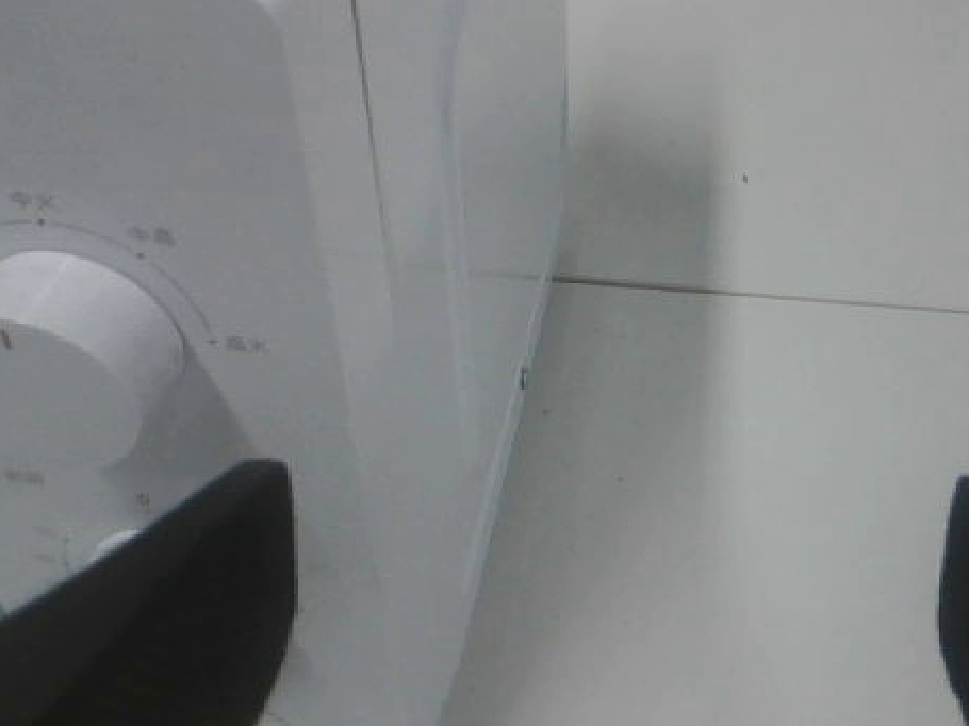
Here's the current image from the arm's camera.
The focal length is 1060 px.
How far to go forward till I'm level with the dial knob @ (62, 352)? Only counting the approach direction, the dial knob @ (62, 352) is forward of the fingertip plane by 6 cm.
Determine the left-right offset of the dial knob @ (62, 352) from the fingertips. The left/right displacement of the dial knob @ (62, 352) relative to the tool tip is 9 cm to the left.
